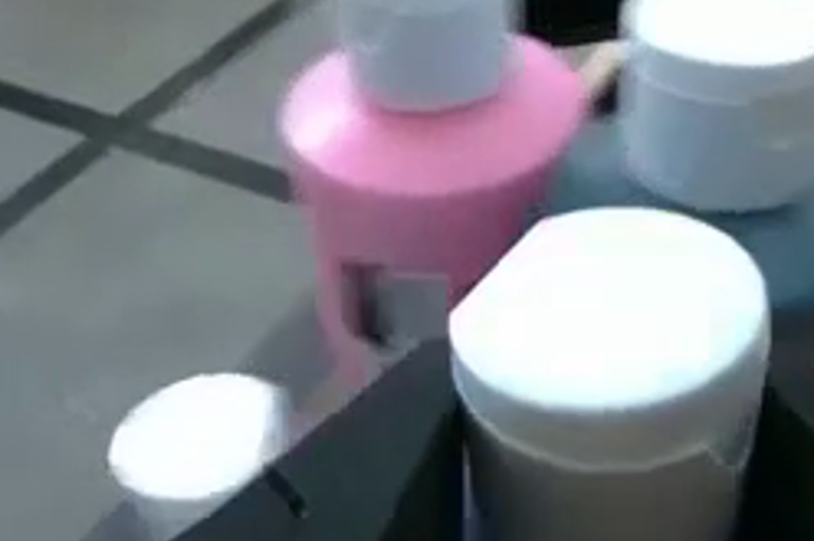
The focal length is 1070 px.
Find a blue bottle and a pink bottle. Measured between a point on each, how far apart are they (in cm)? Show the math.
Blue bottle: at (720, 145), depth ≈ 13.4 cm
Pink bottle: at (438, 113), depth ≈ 16.1 cm
Gap across the image ≈ 3.8 cm
Depth gap = 16.1 - 13.4 = 2.7 cm
Distance = sqrt(gap across the image^2 + depth gap^2) = sqrt(3.8^2 + 2.7^2) = 4.7 cm
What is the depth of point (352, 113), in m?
0.167
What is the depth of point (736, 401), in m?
0.086
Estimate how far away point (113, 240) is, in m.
1.747
